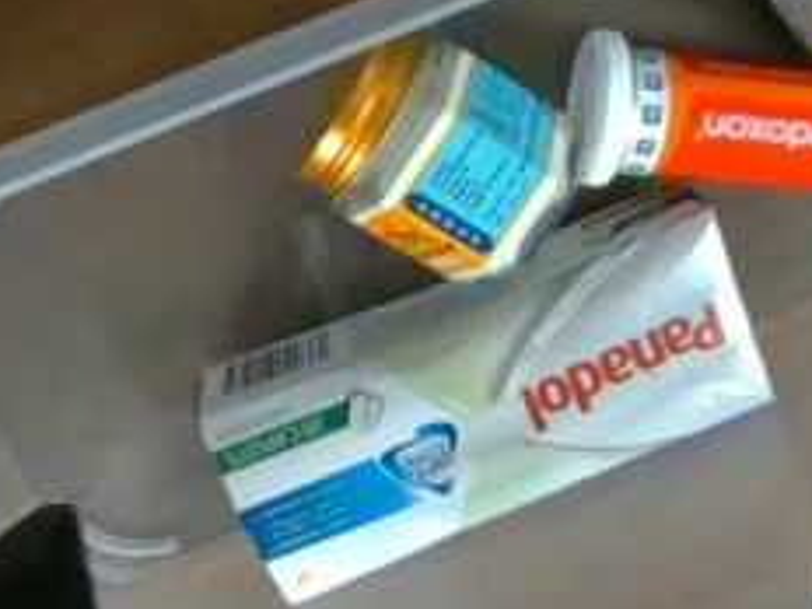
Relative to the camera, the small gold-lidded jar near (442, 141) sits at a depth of 9 inches.
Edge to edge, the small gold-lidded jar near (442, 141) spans 2 inches.
